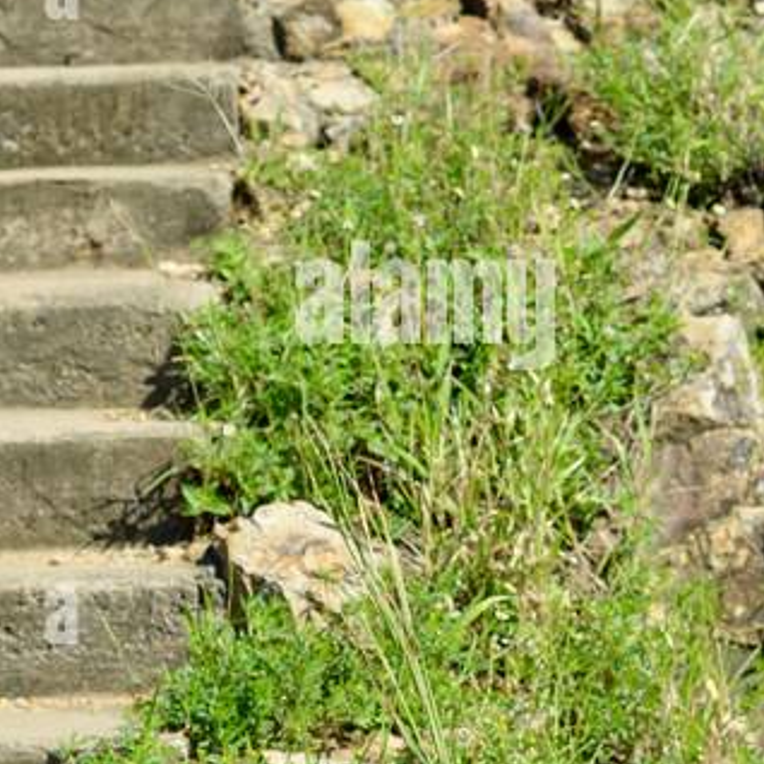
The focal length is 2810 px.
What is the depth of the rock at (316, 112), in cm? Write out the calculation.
Endpoints: (238, 106), (375, 108)
Actual size ≈ 28.9 cm
Size in the image = √((375 - 238)² + (108 - 106)²) = 137 px
Distance from the camera = focal length × actual size / size in the image = 2810 × 28.9 / 137 = 592.8 cm
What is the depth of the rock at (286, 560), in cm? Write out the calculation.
Endpoints: (221, 560), (372, 560)
Actual size ≈ 25.5 cm
Size in the image = 372 - 221 = 151 px
Distance from the camera = focal length × actual size / size in the image = 2810 × 25.5 / 151 = 474.5 cm
